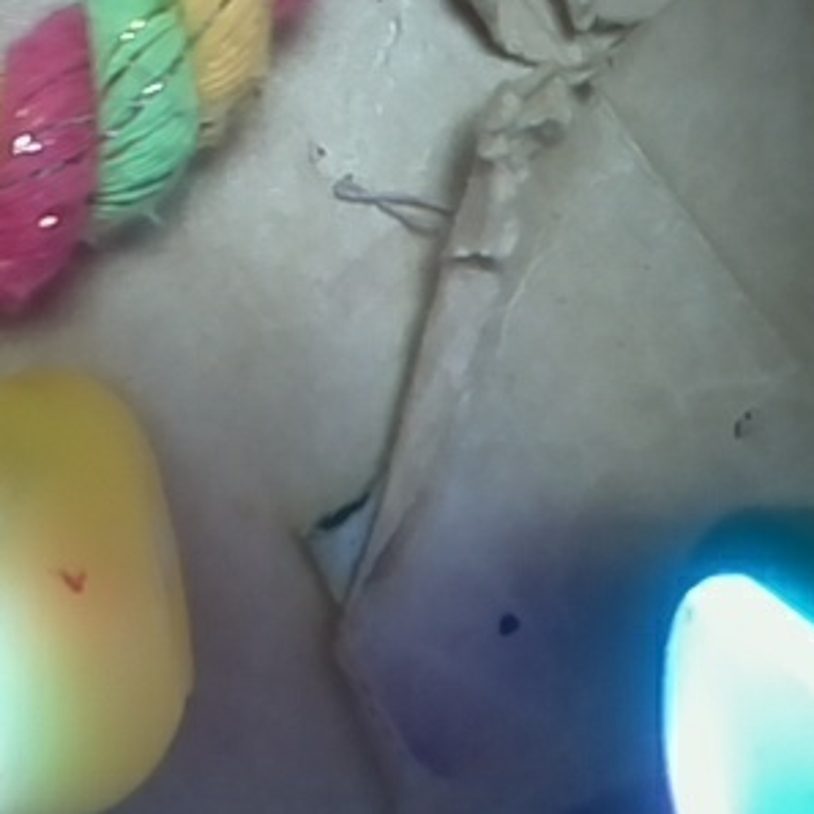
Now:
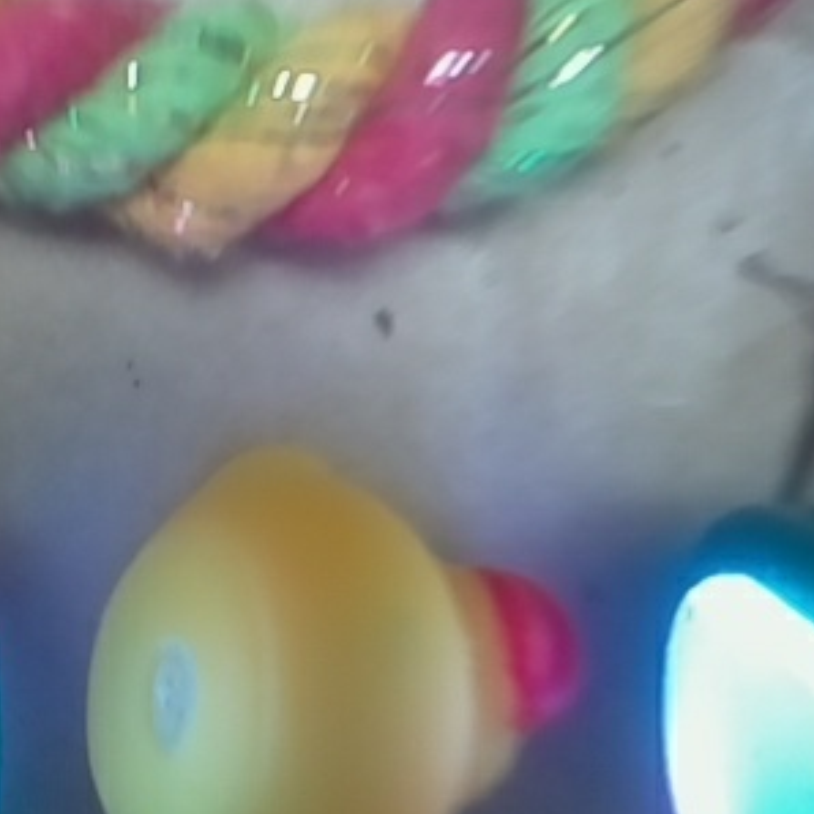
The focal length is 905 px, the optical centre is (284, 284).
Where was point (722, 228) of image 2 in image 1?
[318, 157]
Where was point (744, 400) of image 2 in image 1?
[355, 311]
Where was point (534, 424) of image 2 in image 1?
[160, 363]
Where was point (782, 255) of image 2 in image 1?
[371, 174]
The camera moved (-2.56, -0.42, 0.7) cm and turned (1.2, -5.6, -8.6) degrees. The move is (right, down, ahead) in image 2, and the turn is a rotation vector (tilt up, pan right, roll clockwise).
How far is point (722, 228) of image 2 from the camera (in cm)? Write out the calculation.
Same point in image 1: (318, 157)
Lens distortion: small
Without the rotation = (318, 157) rotated by (-1.2, 5.6, 8.6) degrees = (424, 188)
Shift in x = 424 - 722 = -298 px
Pixels from centre = 424 - 284 = 140 px
Depth = (focal length * move right - pixels from centre * move ahead) / shift = (905 * (-2.56) - 140 * 0.7) / (-298) = (-2316.8 - 98) / (-298) = -2414.8 / (-298) = 8.1 cm
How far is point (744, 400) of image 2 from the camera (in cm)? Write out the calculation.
Same point in image 1: (355, 311)
Lens distortion: too large to triangulate
Depth by eye ≈ 7.7 cm
